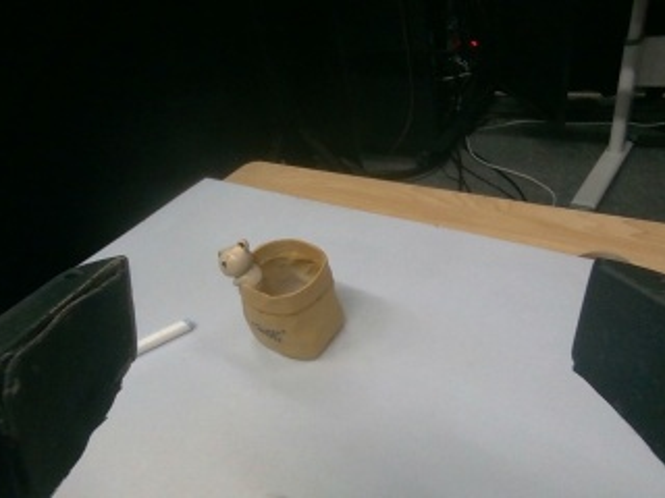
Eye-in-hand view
Which is further into the scene, pixel (549, 374) or pixel (497, 106)? Pixel (497, 106)
Which of these two is further from the camera: pixel (190, 102), pixel (163, 436)? Pixel (190, 102)
Tell me the distance from the viewpoint to pixel (156, 469). A rough figure will do. 0.32m
What's the z-distance of pixel (535, 75) from the camera? A rough figure will do. 1.69m
What's the range from the camera to pixel (264, 469)? A rough figure will do. 0.31m
